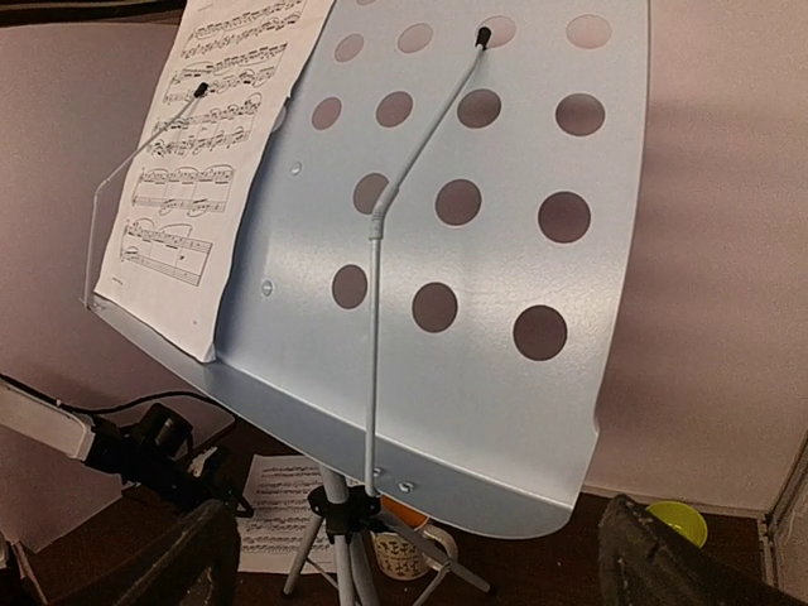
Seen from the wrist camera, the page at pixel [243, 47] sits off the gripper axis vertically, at 6 inches up.
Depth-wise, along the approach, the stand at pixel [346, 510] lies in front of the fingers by 6 inches.
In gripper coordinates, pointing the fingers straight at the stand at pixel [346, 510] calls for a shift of 2 inches to the left and 8 inches down.
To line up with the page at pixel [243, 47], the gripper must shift left.
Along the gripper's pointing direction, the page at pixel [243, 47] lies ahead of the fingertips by 10 inches.
